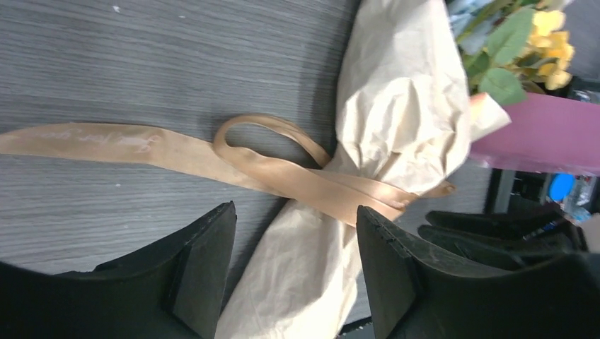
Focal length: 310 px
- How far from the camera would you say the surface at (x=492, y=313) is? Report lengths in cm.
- around 5.0 cm
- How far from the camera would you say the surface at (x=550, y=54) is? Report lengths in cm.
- around 35.7 cm
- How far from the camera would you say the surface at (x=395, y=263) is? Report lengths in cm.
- around 8.9 cm
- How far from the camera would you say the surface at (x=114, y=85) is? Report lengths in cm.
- around 18.5 cm
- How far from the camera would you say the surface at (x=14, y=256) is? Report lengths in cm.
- around 18.1 cm
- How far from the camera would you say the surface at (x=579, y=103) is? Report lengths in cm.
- around 31.8 cm
